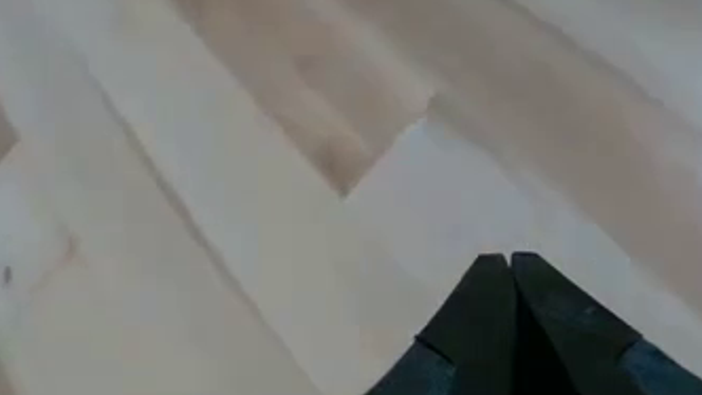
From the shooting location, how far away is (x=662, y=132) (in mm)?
165

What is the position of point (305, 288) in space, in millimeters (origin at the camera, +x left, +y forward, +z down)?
(13, 210, 27)

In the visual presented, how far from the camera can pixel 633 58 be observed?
174 millimetres

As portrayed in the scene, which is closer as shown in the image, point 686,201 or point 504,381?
point 504,381

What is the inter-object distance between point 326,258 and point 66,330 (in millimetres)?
111

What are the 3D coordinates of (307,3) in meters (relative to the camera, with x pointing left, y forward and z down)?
(0.015, 0.242, -0.069)

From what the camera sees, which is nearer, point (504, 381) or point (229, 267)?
point (504, 381)

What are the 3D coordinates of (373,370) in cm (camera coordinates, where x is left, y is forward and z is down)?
(-0.7, 19.1, 4.8)

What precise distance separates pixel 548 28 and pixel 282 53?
96 millimetres

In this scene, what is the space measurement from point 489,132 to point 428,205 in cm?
2.8

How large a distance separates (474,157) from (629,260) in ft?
0.171

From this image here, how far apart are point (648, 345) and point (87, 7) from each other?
29.6 cm

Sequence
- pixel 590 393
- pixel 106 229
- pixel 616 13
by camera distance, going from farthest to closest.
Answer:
1. pixel 106 229
2. pixel 616 13
3. pixel 590 393

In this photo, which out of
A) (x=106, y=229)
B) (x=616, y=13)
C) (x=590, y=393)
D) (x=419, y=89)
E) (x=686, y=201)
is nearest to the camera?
(x=590, y=393)

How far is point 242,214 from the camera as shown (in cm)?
23.1

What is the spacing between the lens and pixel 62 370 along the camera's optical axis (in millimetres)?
255

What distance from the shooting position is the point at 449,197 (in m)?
0.192

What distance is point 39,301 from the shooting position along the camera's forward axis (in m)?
0.272

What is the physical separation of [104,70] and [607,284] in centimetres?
21.9

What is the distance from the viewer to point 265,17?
9.85 inches

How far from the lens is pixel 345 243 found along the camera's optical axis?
20.7 cm

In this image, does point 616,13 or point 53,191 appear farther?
point 53,191

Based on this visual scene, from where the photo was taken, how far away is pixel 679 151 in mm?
162
